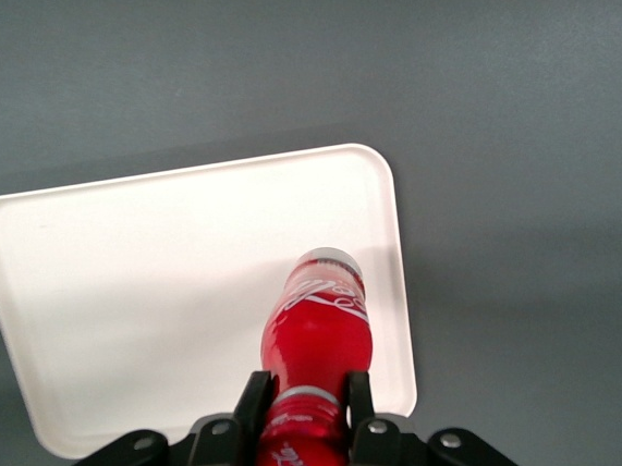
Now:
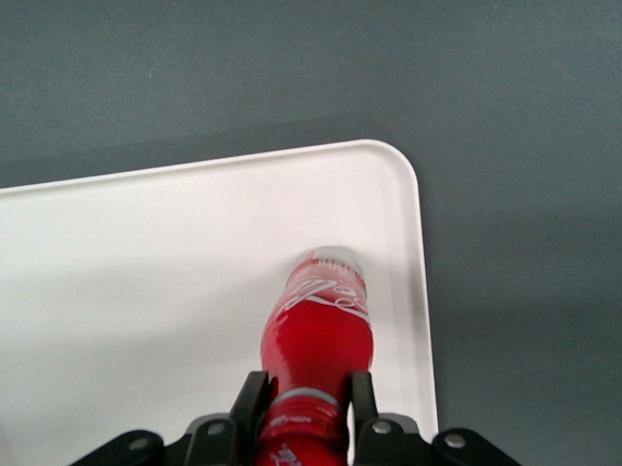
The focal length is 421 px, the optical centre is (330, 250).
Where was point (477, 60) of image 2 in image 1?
[438, 80]
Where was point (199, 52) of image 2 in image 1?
[219, 78]
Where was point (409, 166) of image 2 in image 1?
[388, 168]
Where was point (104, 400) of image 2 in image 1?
[140, 361]
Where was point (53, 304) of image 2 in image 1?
[100, 281]
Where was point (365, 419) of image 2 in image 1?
on the gripper
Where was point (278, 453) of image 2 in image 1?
moved
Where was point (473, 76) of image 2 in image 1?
[435, 93]
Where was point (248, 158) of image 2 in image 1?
[258, 160]
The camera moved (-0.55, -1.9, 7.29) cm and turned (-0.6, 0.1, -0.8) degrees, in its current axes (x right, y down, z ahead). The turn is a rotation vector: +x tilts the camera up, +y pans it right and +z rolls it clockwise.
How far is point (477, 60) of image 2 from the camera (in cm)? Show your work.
Same point in image 1: (438, 80)
Lens distortion: small
Corrected for the turn = (438, 80) rotated by (0.6, -0.1, 0.8) degrees = (440, 76)
Disparity in x = 440 - 477 = -37 px
Pixels from centre = 440 - 330 = 110 px
Depth = (focal length * move right - pixels from centre * move ahead) / disparity = (421 * (-0.55) - 110 * 7.29) / (-37) = (-231.55 - 801.9) / (-37) = -1033.45 / (-37) = 27.9 cm
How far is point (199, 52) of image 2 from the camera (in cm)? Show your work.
Same point in image 1: (219, 78)
Lens distortion: small
Corrected for the turn = (219, 78) rotated by (0.6, -0.1, 0.8) degrees = (220, 71)
Disparity in x = 220 - 199 = 21 px
Pixels from centre = 220 - 330 = -110 px
Depth = (focal length * move right - pixels from centre * move ahead) / disparity = (421 * (-0.55) - (-110) * 7.29) / 21 = (-231.55 - (-801.9)) / 21 = 570.35 / 21 = 27.2 cm
